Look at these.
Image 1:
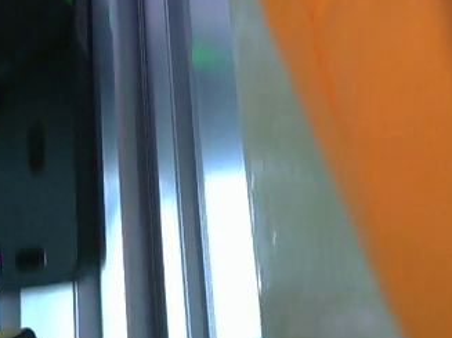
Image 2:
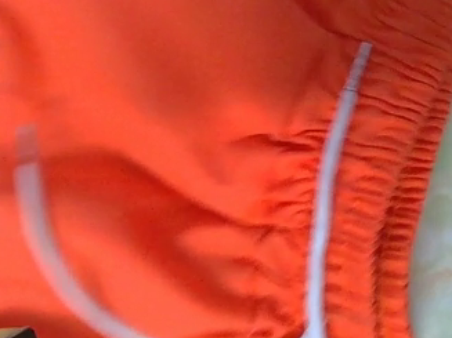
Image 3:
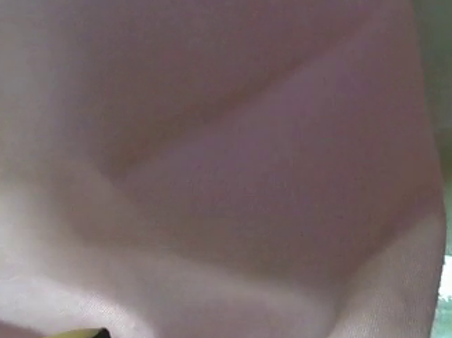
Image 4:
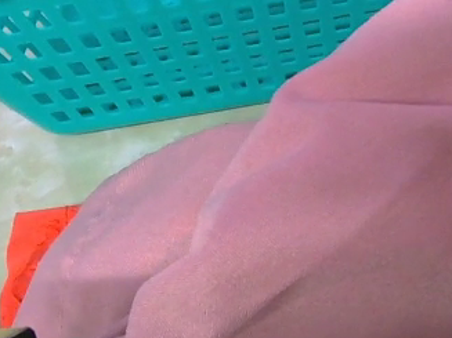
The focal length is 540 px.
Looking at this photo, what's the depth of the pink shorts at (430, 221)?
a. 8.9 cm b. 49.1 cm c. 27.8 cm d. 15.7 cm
a. 8.9 cm
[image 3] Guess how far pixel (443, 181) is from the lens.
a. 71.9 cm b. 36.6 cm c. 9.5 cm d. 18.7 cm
c. 9.5 cm
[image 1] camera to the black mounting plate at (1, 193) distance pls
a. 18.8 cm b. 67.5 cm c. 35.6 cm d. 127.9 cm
a. 18.8 cm
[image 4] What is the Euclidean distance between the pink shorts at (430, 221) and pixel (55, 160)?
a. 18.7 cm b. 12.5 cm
a. 18.7 cm
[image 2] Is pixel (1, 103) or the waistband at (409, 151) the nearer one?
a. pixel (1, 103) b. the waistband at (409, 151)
b. the waistband at (409, 151)
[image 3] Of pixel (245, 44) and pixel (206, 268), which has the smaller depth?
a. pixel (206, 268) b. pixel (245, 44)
b. pixel (245, 44)
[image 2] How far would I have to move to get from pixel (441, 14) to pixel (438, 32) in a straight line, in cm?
0.7 cm
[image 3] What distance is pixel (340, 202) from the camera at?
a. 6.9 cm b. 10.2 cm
b. 10.2 cm
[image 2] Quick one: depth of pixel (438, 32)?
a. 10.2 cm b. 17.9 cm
b. 17.9 cm
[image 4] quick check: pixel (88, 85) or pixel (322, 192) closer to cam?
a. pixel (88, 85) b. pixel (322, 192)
b. pixel (322, 192)
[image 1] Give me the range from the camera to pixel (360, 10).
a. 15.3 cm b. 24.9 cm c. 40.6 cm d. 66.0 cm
a. 15.3 cm
